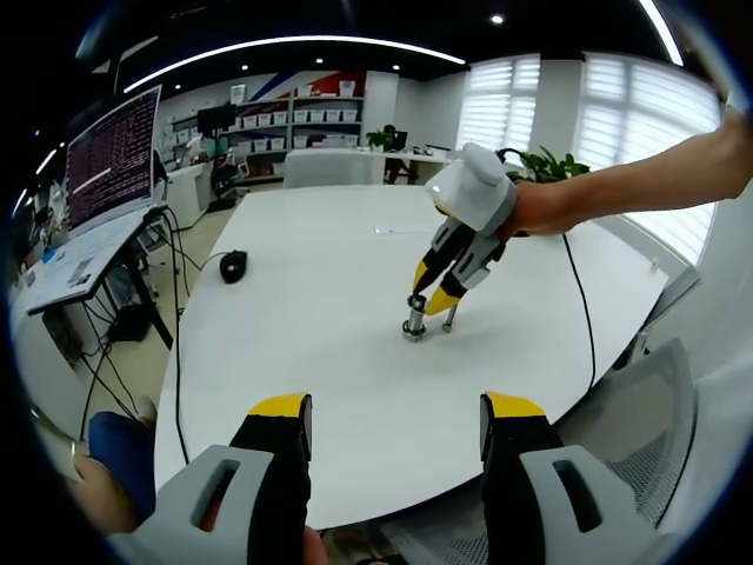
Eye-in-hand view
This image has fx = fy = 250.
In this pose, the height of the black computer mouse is 3.4 centimeters.
